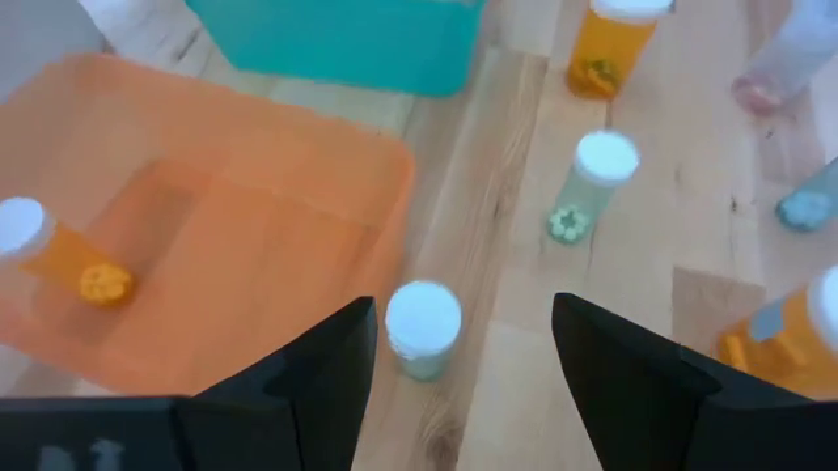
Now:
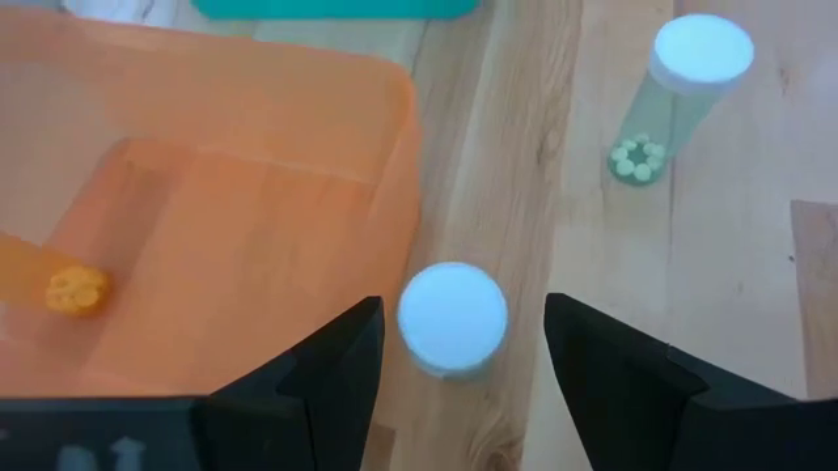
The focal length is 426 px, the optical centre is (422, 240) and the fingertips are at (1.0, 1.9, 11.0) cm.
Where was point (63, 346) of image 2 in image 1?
[86, 329]
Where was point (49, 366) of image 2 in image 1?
[70, 346]
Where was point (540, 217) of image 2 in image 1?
[492, 258]
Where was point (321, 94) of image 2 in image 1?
[336, 153]
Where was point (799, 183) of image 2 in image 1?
[680, 254]
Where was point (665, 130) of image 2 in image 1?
[590, 205]
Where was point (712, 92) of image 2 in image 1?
[614, 186]
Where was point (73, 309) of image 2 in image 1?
[101, 298]
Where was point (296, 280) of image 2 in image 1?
[296, 293]
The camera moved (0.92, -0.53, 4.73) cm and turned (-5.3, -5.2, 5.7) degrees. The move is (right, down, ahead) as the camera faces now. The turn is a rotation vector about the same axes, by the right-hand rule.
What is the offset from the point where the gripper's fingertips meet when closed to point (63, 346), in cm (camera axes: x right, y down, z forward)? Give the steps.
Same point in image 1: (86, 329)
Lens distortion: small
With the camera's turn undone = (86, 329) rotated by (5.3, 5.2, -5.7) degrees = (157, 313)
Shift in x = 157 − 63 = 94 px
Pixels from centre = 157 − 422 = -265 px
Depth = (focal length × move right − pixels from centre × move ahead) ÷ shift = (426 × 0.92 − (-265) × 4.73) ÷ 94 = (391.92 − (-1253.45)) ÷ 94 = 1645.37 ÷ 94 = 17.5 cm
Right of the camera ≈ -15.0 cm
Down from the camera ≈ 4.4 cm
Offset = (right, down, depth) − fingertips = (-15.0, 4.4, 17.5) − (1.0, 1.9, 11.0) = (-16.0, 2.5, 6.5) cm
Would the fingertips close on that exact spot? no
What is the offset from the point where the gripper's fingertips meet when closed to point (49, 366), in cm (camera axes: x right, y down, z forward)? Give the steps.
Same point in image 1: (70, 346)
Lens distortion: small
With the camera's turn undone = (70, 346) rotated by (5.3, 5.2, -5.7) degrees = (146, 329)
Shift in x = 146 − 49 = 97 px
Pixels from centre = 146 − 422 = -276 px
Depth = (focal length × move right − pixels from centre × move ahead) ÷ shift = (426 × 0.92 − (-276) × 4.73) ÷ 97 = (391.92 − (-1305.48)) ÷ 97 = 1697.4 ÷ 97 = 17.5 cm
Right of the camera ≈ -15.6 cm
Down from the camera ≈ 5.3 cm
Offset = (right, down, depth) − fingertips = (-15.6, 5.3, 17.5) − (1.0, 1.9, 11.0) = (-16.6, 3.4, 6.5) cm
Would the fingertips close on that exact spot? no
